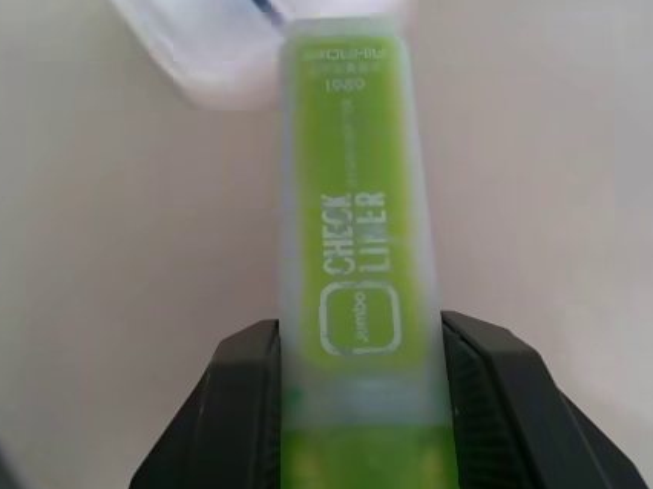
Prompt: I'm trying to tell which is farther from the camera, the point at (534, 482) or the point at (325, 250).
Response: the point at (325, 250)

Prompt: I'm trying to tell which is farther from the camera, the point at (509, 354) or the point at (396, 94).
Response: the point at (396, 94)

Prompt: Could you check if the highlighter @ (351, 265) is closer to the camera than 20 cm?
Response: yep

Prompt: Tell me how far it is between the point at (370, 252) and the highlighter @ (351, 265).
Response: 0.4 cm

